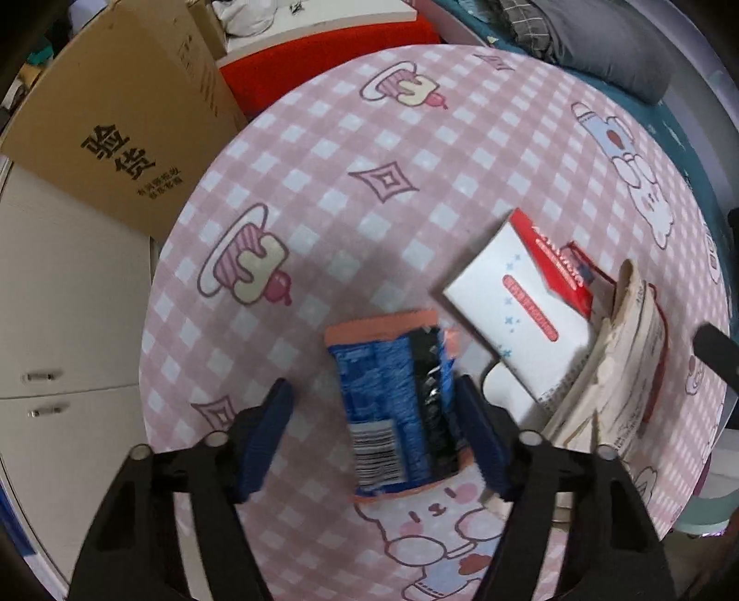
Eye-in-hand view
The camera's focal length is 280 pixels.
From where the camera stands, is the blue snack wrapper or the pink checked tablecloth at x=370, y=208 closer?
The blue snack wrapper
From this photo, how wide is the blue snack wrapper? Spell it out.
Four centimetres
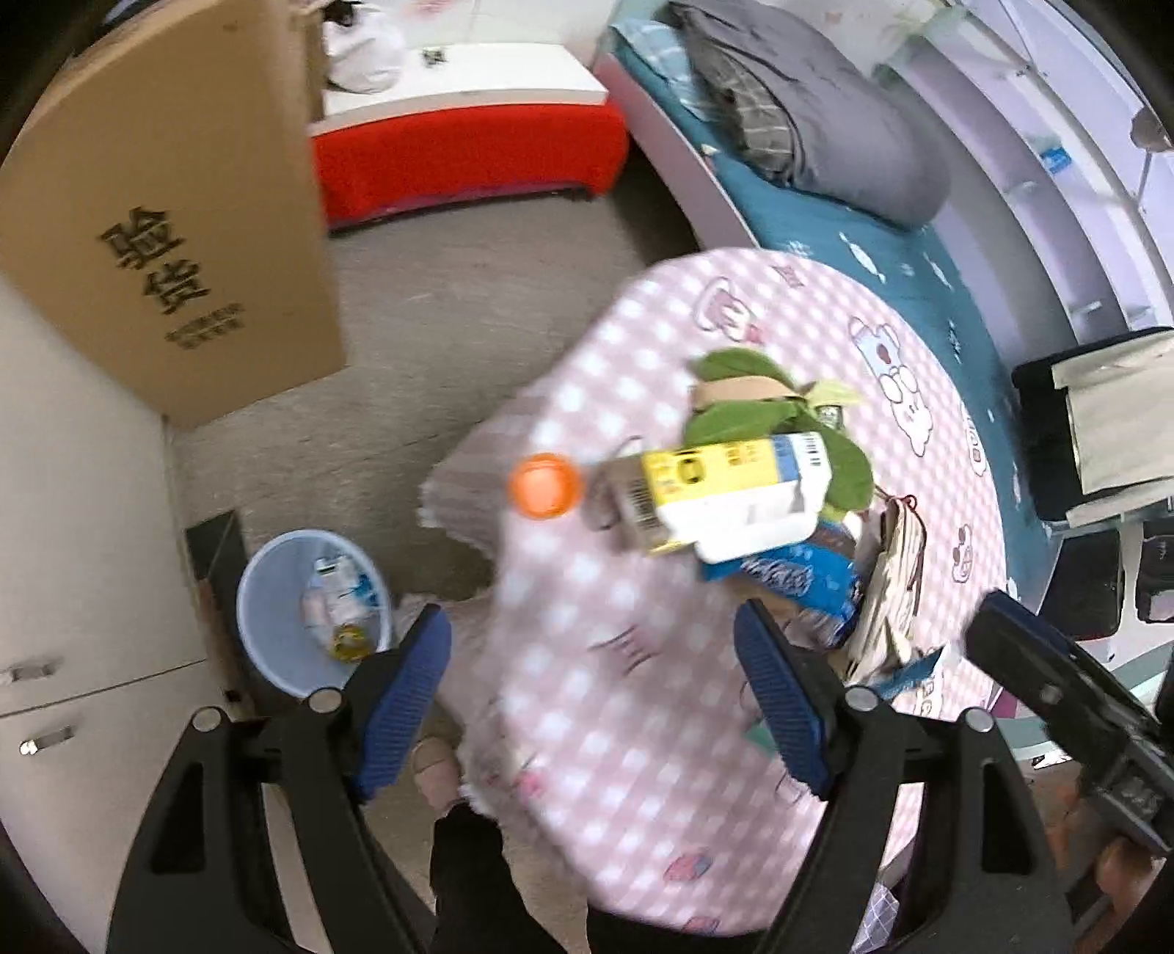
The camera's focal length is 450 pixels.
From where the camera stands, is the light blue waste bin or the blue wrapper closer?
The blue wrapper
